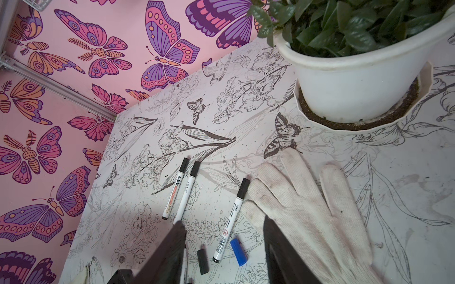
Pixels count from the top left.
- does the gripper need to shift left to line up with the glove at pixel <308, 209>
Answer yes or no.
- No
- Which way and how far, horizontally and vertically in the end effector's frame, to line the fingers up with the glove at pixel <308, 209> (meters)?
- You'd move 0.119 meters to the right and 0.097 meters down.
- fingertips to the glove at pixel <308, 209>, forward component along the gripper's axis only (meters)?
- Looks like 0.101 meters.
